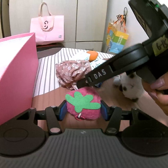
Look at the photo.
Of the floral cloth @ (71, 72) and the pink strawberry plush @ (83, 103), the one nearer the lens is the pink strawberry plush.
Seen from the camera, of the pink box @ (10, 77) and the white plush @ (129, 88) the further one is the white plush.
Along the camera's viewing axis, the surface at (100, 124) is 162 mm out.
